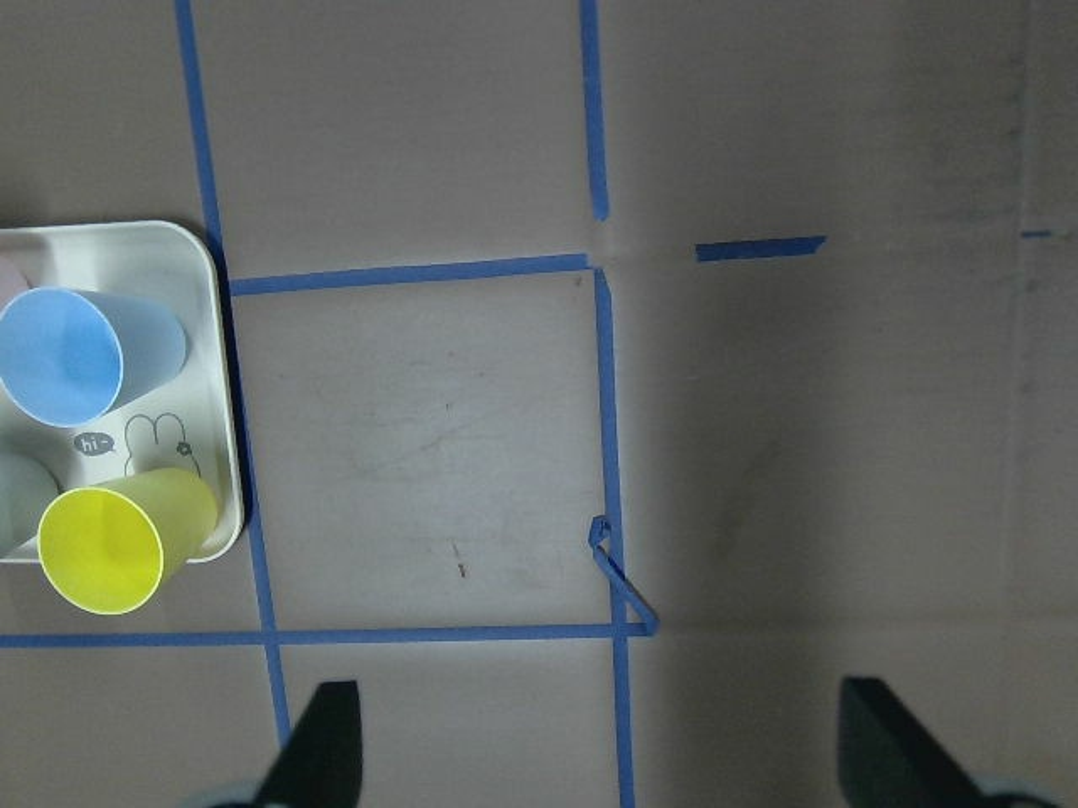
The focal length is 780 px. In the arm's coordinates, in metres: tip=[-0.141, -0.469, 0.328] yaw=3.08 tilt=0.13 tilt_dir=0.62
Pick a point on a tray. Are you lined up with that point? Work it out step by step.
Tray: at (181, 428)
Going straight down, the gripper lands at: (616, 401)
Gap right in the image ≈ -0.284 m
Gap up in the image ≈ -0.020 m
Image right, in the arm's axes = (cos(yaw), sin(yaw)) = (cos(3.08), sin(3.08)) = (-0.998, 0.062)
Image up, in the arm's axes = (-sin(yaw), cos(yaw)) = (-0.062, -0.998)
Move = gap right * image right + gap up * image up = -0.284 * (-0.998, 0.062) + (-0.020) * (-0.062, -0.998) = (0.285, 0.002) m
Target = tip + move = (-0.141, -0.469) + (0.285, 0.002) = (0.144, -0.467) m
Distance to move = sqrt(0.285^2 + 0.002^2) = 0.285 m
Lined up (within 0.02 m)? 0.285 >= 0.02, so no
